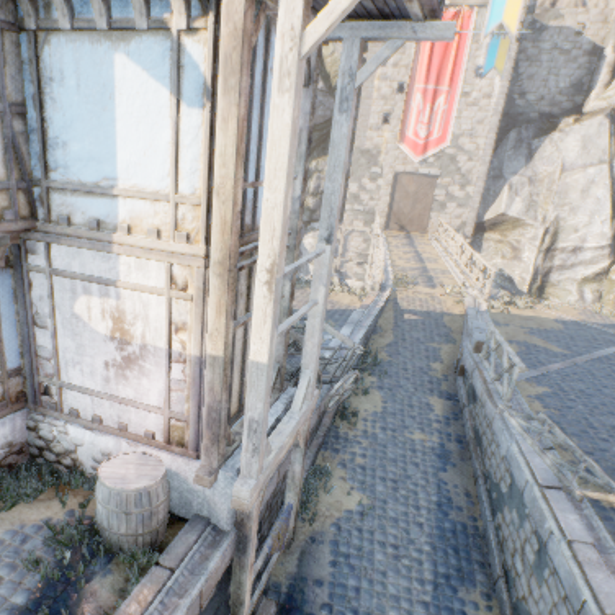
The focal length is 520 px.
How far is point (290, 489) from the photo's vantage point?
1010cm

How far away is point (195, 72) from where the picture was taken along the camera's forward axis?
6.10 metres

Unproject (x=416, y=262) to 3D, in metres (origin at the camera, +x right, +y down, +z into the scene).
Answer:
(5.47, -2.14, 29.15)

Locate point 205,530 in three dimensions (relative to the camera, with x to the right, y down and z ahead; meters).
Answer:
(-1.50, 3.27, 7.15)

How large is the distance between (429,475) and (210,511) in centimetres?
734

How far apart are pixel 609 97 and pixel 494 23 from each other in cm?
3943

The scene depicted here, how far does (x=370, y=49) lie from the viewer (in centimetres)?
3764

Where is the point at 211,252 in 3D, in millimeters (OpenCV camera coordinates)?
(-1184, -630, 6333)

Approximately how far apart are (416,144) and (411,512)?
31244 mm

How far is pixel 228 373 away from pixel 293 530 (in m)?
5.19

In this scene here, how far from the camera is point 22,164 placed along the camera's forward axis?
677 cm

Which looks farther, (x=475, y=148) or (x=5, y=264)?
(x=475, y=148)

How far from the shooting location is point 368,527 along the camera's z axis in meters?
11.3

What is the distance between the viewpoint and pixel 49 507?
23.6 ft

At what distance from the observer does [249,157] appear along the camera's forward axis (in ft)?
23.8

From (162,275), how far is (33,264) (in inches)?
85.8

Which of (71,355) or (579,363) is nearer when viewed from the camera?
(71,355)

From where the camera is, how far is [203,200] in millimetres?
6378

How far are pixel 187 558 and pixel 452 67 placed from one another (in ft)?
122

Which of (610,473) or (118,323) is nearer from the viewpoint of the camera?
(118,323)

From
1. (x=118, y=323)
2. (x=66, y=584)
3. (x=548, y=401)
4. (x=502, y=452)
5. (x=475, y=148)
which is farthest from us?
(x=475, y=148)

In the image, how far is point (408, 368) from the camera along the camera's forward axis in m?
17.5

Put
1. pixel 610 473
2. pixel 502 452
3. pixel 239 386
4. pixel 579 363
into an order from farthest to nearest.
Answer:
pixel 579 363
pixel 502 452
pixel 610 473
pixel 239 386
